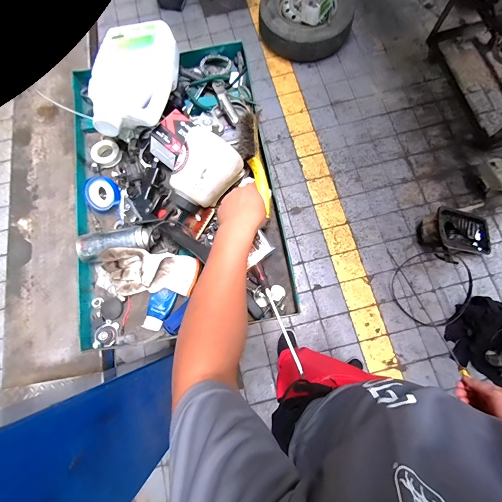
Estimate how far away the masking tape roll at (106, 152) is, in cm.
65.6
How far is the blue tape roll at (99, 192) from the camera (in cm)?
62.1
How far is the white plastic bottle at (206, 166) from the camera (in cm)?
54.1
